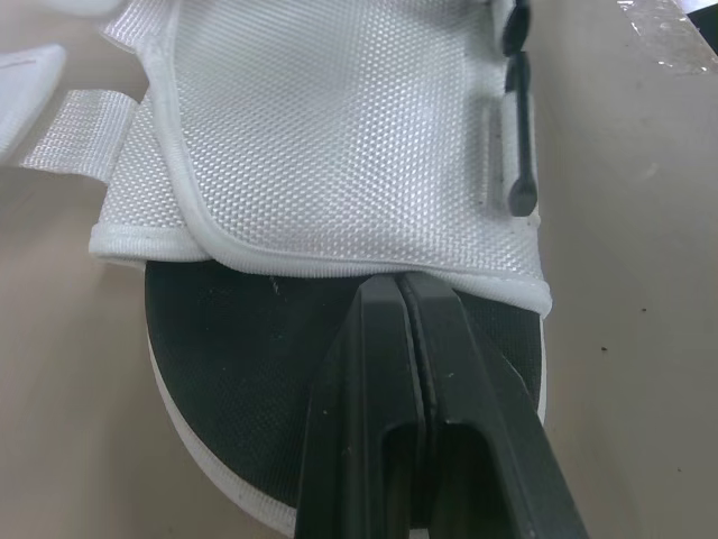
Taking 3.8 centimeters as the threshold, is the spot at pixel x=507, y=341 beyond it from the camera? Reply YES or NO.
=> YES
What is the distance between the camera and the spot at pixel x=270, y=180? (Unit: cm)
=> about 10.1 centimeters
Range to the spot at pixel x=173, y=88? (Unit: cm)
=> about 11.6 centimeters
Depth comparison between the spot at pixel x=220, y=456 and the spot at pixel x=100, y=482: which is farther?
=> the spot at pixel x=100, y=482
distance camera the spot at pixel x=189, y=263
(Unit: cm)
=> about 10.6 centimeters
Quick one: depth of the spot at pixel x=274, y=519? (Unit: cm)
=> about 8.5 centimeters
